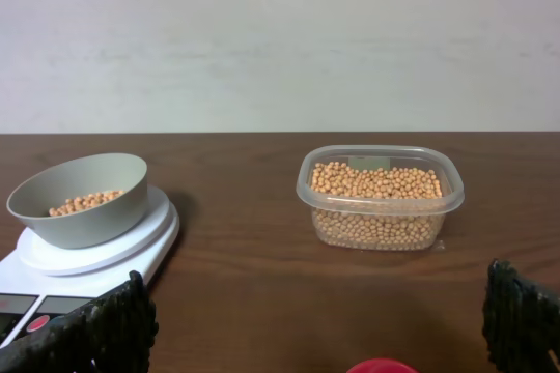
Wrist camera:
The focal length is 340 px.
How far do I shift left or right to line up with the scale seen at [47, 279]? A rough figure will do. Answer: Around 238mm to the left.
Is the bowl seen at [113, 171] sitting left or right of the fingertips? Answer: Left.
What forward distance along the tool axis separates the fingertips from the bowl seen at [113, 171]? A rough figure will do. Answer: Around 271mm to go.
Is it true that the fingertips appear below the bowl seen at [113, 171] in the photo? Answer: Yes.
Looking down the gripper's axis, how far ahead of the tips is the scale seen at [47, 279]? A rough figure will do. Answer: 164mm.
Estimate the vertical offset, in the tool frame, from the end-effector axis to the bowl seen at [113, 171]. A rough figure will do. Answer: You'd move 70mm down.
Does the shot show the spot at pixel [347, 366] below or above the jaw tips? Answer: The spot at pixel [347, 366] appears below the jaw tips in the shot.
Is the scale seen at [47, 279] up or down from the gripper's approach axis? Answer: Move the gripper down.
